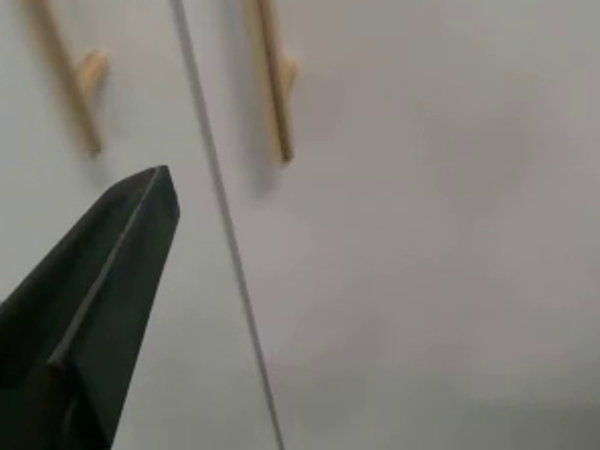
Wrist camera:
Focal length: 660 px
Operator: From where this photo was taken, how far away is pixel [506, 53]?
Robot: The z-distance from the camera to pixel [506, 53] is 24.0cm.
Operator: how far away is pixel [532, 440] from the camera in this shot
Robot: Pixel [532, 440] lies at roughly 45.4cm from the camera.
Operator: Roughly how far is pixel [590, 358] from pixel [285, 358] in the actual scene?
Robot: A string stretched from pixel [590, 358] to pixel [285, 358] would measure 18.5cm.
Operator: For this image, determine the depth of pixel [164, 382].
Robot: Pixel [164, 382] has a depth from the camera of 45.1cm.
